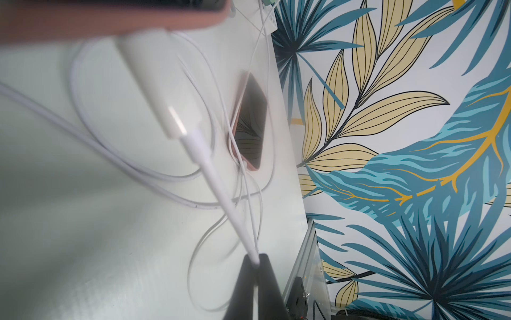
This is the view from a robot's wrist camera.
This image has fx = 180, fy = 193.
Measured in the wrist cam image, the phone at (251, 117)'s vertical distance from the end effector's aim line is 1.2 cm up.
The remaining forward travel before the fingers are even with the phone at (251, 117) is 23.3 cm.
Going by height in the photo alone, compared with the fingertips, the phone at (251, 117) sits higher.
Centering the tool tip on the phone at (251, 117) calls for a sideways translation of 0.6 cm to the left.
